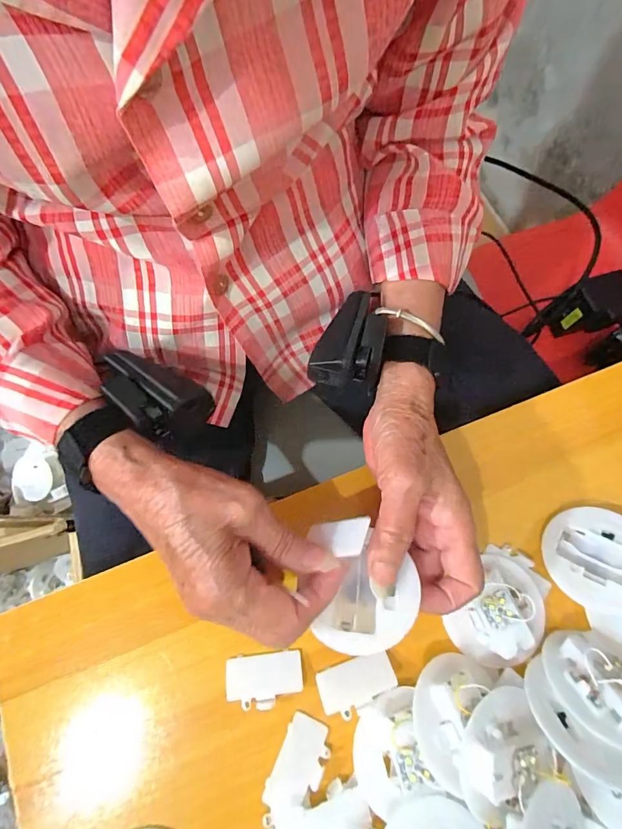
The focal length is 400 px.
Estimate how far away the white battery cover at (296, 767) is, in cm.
24.4
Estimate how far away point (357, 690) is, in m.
0.252
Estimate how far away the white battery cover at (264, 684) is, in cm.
25.7
